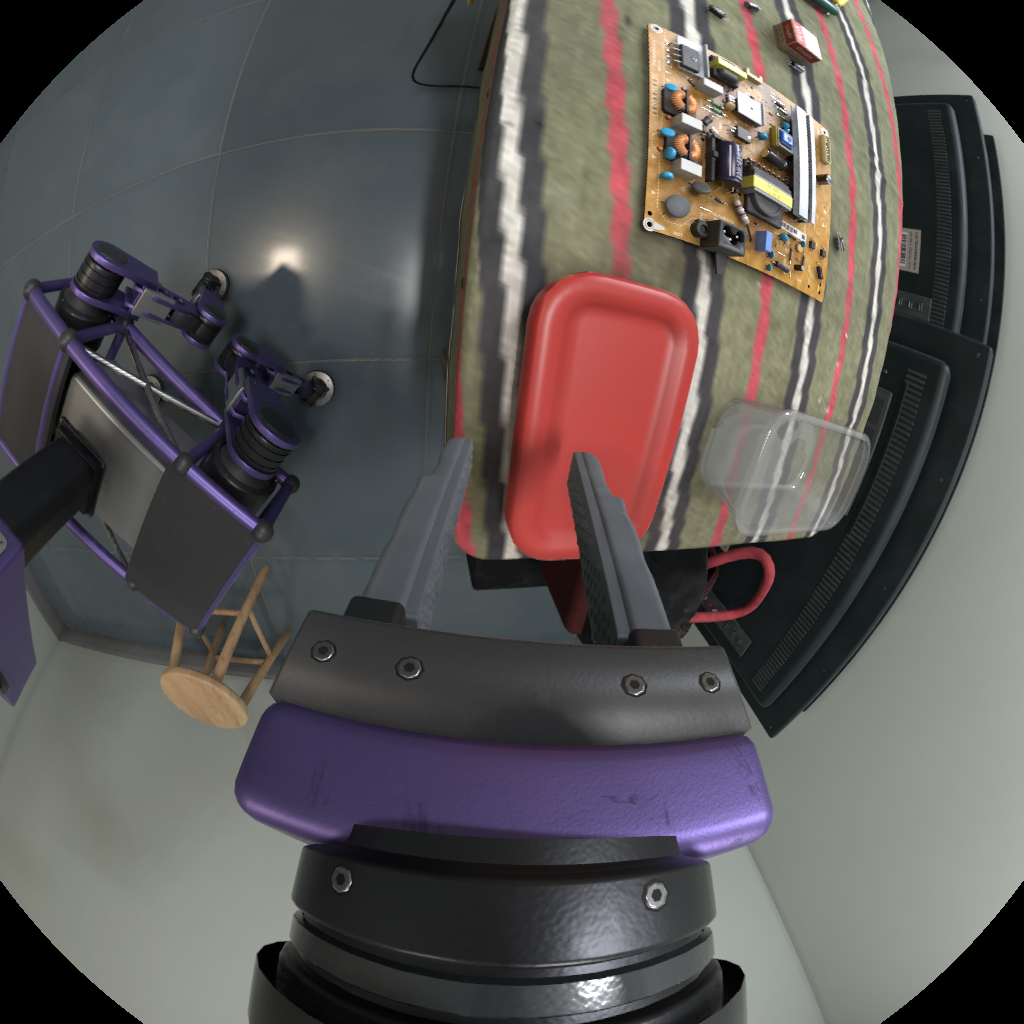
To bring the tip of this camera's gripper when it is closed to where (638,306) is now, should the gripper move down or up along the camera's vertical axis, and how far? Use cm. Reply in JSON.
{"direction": "up", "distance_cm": 8.1}

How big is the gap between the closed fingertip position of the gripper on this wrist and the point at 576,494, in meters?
0.034

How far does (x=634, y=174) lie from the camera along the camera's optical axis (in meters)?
0.145

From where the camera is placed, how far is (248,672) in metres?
1.184

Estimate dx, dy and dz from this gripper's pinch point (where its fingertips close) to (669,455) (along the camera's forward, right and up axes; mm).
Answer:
(48, 91, 12)

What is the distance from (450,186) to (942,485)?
106.8cm

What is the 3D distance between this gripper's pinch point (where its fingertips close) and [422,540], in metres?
0.079

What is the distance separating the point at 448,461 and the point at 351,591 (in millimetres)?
1195

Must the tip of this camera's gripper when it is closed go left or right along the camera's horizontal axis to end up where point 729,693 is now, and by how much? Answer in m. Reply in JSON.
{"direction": "right", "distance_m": 0.035}

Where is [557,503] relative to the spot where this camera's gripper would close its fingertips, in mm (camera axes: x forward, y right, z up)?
(54, 23, -17)

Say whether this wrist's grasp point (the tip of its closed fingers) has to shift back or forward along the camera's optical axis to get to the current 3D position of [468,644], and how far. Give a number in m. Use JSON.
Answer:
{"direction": "back", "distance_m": 0.106}

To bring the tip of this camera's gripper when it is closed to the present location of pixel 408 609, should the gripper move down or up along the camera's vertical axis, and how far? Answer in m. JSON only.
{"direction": "down", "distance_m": 0.044}

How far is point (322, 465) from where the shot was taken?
37.08 inches

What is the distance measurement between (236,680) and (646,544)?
1.630 meters

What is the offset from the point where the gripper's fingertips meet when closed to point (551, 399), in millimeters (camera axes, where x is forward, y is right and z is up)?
(18, 16, 34)

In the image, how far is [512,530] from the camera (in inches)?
8.67

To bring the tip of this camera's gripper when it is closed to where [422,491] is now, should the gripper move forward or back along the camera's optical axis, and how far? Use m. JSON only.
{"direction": "back", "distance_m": 0.047}

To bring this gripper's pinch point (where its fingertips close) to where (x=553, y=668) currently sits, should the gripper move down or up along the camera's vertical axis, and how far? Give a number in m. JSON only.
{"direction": "down", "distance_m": 0.048}

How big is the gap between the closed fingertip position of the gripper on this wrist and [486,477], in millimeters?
66

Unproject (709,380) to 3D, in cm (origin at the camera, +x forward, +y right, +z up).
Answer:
(22.2, 13.3, 8.9)
